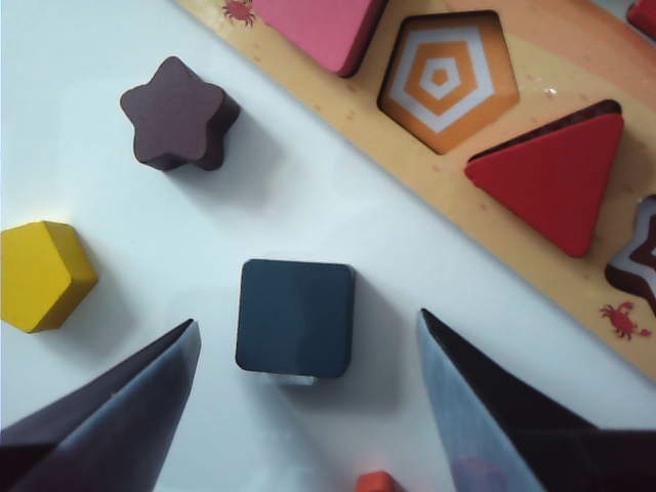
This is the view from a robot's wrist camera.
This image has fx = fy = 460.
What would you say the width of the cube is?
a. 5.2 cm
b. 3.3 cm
b
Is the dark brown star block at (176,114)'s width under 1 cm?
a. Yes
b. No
b
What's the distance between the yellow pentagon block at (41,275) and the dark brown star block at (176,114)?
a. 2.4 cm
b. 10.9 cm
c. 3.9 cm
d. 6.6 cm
d
